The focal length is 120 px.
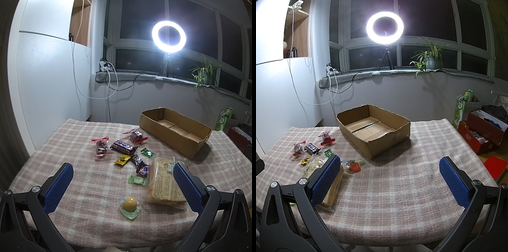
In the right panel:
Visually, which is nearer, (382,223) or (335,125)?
(382,223)

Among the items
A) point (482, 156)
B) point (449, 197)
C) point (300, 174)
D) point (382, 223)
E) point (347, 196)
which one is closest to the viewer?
point (382, 223)

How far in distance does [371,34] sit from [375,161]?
81.7 centimetres

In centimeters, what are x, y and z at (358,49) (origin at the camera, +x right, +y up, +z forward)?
(-32.2, 98.3, 130.2)

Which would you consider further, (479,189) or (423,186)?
(423,186)

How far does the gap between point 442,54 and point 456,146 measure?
1500 mm

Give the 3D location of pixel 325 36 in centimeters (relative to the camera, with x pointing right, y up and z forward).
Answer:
(-53.0, 80.9, 77.3)

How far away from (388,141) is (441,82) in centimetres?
67.8

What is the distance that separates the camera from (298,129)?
1.616 feet

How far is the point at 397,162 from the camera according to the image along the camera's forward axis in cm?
29.9

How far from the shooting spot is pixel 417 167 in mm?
275

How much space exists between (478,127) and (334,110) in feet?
3.42

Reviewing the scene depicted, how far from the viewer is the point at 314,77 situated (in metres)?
0.74

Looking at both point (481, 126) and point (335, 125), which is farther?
point (335, 125)

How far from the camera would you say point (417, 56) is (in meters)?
0.75

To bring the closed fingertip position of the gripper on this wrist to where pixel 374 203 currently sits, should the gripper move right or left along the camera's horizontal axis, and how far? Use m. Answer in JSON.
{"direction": "left", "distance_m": 0.026}

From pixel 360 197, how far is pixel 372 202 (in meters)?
0.03

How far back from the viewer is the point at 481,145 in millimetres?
516

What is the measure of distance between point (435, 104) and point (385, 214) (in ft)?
2.69

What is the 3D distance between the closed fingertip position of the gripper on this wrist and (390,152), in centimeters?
21.2

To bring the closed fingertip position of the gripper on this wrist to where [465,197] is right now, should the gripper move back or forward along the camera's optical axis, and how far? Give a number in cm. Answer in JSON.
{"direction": "back", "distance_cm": 7.7}

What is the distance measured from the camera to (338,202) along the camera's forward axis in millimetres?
199

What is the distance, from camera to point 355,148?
14.41 inches

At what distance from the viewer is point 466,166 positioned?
0.782 feet

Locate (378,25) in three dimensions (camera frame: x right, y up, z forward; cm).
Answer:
(-4.0, 71.0, 62.7)

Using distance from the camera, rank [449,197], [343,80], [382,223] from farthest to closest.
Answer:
[343,80] > [449,197] > [382,223]

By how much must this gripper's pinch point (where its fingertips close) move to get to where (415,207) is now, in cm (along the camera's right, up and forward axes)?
(5.1, -12.3, 5.2)
